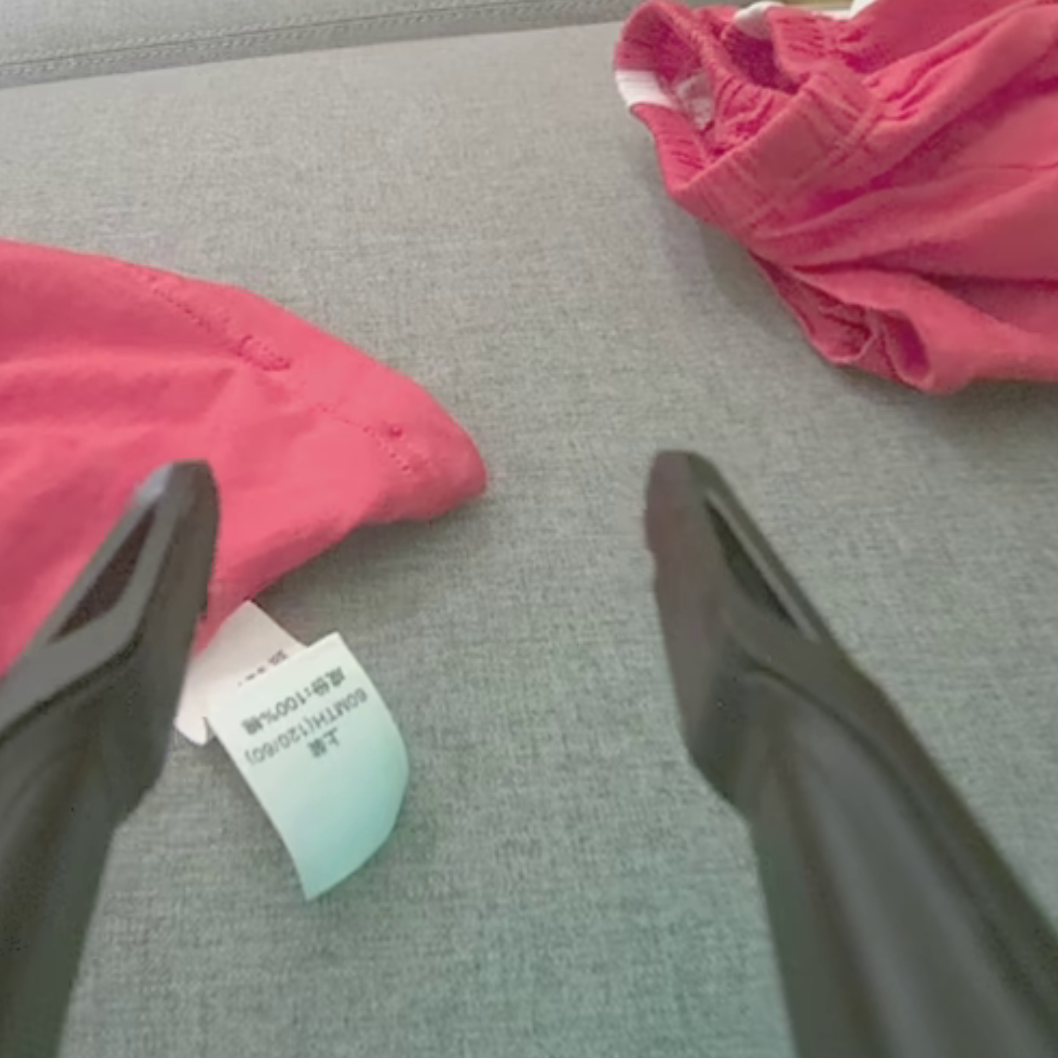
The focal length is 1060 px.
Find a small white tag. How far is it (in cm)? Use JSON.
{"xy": [303, 726], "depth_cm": 16.3}
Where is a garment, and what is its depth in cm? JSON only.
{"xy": [1024, 214], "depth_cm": 22.2}
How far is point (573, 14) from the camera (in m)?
0.590
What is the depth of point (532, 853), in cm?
16.4
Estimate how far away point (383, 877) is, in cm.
16.3
